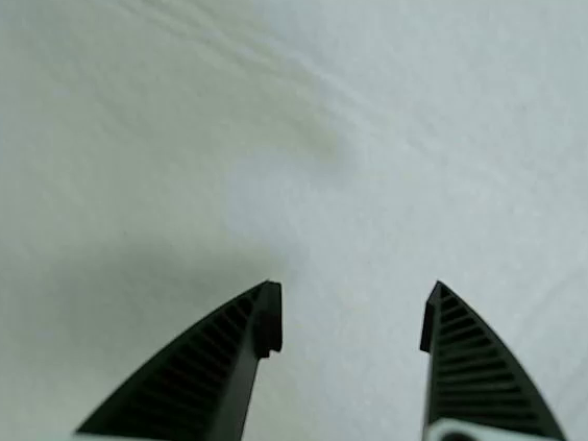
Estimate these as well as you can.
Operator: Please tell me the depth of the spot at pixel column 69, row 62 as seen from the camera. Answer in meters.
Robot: 0.170m, roughly.
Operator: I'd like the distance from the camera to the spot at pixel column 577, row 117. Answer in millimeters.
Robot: Depth: 153mm.
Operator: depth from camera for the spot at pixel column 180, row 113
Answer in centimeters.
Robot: Its depth is about 16.9cm.
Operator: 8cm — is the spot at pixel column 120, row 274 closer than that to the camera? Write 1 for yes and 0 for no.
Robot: 0
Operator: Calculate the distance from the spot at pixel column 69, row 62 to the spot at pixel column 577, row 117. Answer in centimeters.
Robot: Best guess: 17.4cm.
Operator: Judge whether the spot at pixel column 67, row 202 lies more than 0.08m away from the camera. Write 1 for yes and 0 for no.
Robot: 1
